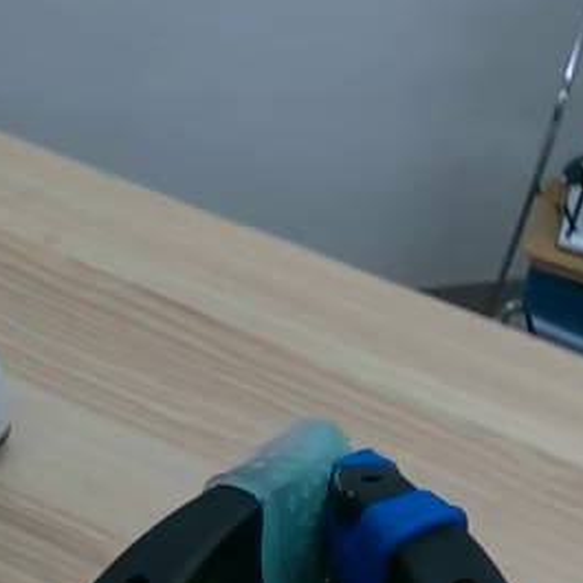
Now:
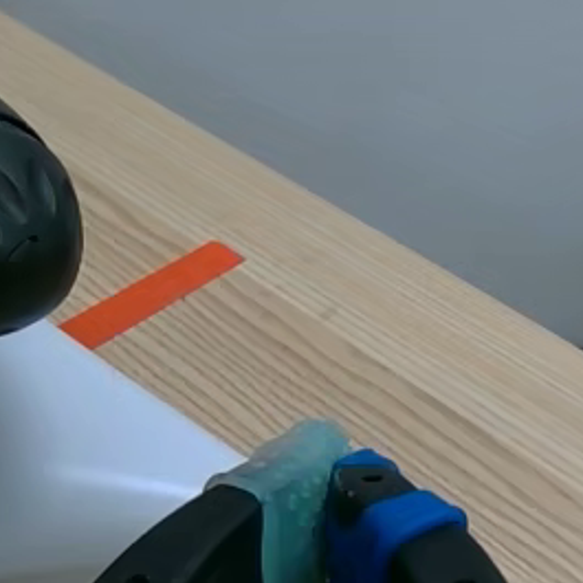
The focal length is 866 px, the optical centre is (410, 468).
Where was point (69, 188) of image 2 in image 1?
out of view
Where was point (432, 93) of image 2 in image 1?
[169, 64]
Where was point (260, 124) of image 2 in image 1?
[2, 113]
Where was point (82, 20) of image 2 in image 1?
out of view
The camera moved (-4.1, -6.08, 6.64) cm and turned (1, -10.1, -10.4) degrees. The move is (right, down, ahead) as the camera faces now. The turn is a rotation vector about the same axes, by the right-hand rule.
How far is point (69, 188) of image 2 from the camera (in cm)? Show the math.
Same point in image 1: out of view, so can't triangulate
Depth: about 18.1 cm
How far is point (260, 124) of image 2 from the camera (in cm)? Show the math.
Same point in image 1: (2, 113)
Lens distortion: too large to triangulate
Depth: about 102.8 cm
